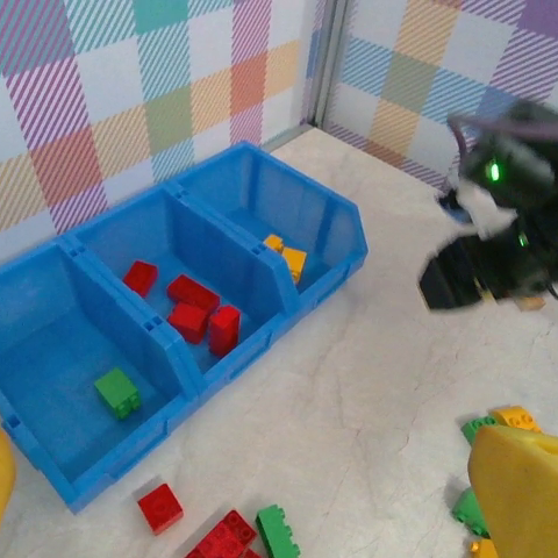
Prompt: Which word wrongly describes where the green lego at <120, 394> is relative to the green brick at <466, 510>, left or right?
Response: right

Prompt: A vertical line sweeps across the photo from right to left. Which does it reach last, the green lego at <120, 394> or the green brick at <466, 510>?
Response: the green lego

